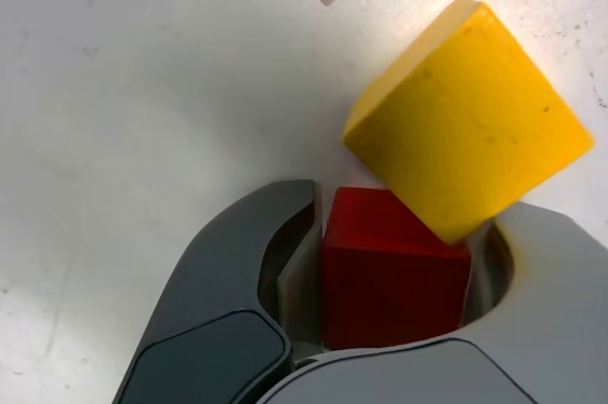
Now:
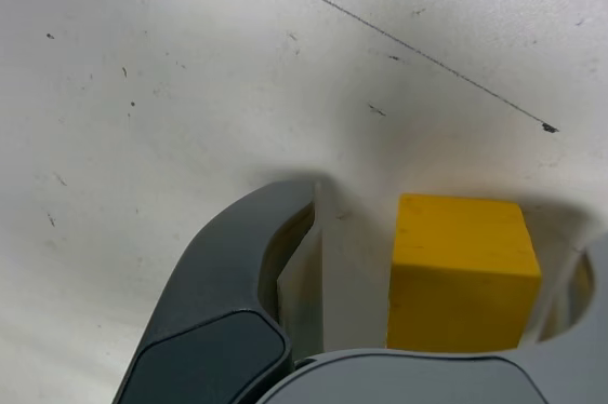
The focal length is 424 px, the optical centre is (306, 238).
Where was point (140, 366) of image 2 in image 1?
on the gripper
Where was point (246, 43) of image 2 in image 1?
out of view
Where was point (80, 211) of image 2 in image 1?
out of view
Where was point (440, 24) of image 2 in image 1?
out of view
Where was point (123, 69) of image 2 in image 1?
out of view
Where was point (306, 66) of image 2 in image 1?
out of view
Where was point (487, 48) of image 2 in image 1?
out of view
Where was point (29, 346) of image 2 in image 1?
out of view
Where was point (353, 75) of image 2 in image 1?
out of view
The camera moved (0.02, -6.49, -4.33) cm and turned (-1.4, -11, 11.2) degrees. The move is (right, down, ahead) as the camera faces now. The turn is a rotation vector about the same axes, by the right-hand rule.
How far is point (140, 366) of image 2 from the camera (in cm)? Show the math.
Same point in image 1: it moves with the camera, so can't triangulate
Depth ≈ 6.9 cm
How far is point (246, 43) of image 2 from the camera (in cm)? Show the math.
Same point in image 1: out of view, so can't triangulate
Depth ≈ 12.5 cm
